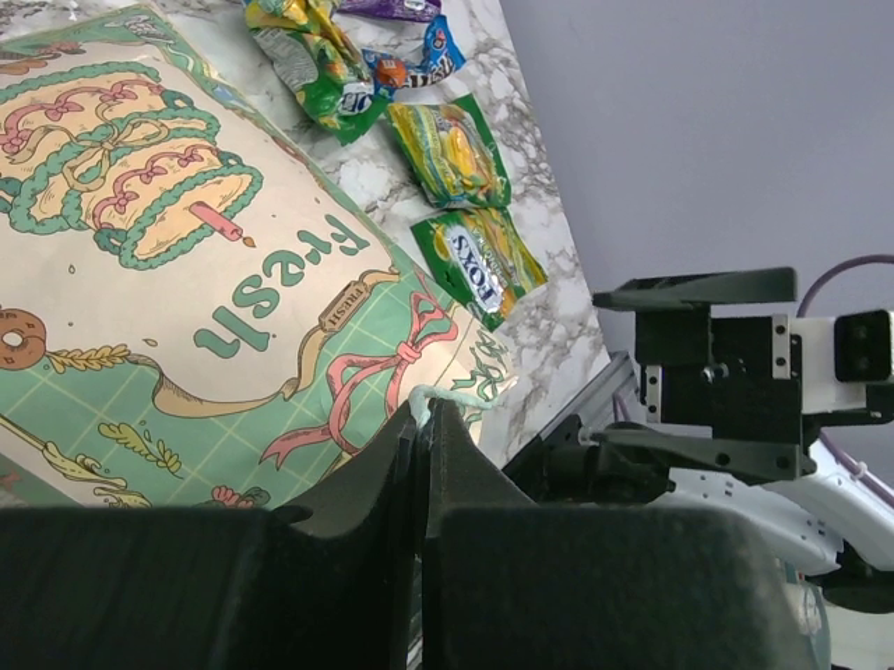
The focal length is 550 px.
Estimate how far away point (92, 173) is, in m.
0.19
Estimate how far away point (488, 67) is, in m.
0.72
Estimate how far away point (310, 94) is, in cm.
43.2
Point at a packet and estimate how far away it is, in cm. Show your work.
Location: (477, 254)
Edges: (451, 212), (511, 310)
Size in the image = sqrt((511 - 451)^2 + (310 - 212)^2) = 115 px
Physical size ≈ 12.3 cm
Distance = focal length * physical size / size in the image = 550 * 12.3 / 115 = 58.8 cm
